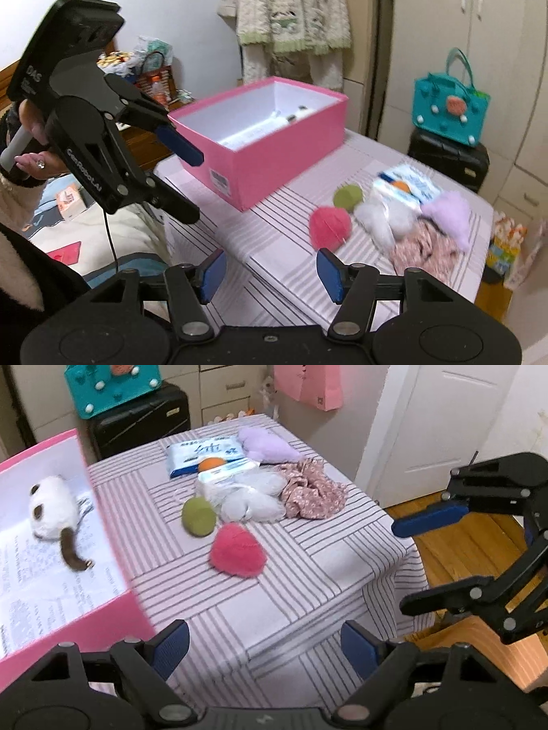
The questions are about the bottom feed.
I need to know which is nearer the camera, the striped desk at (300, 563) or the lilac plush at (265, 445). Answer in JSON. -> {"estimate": "striped desk"}
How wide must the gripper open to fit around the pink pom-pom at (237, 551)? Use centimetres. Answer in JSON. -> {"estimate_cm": 6.1}
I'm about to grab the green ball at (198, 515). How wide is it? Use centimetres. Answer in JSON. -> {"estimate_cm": 4.2}
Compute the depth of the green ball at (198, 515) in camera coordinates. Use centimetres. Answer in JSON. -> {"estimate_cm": 34.7}
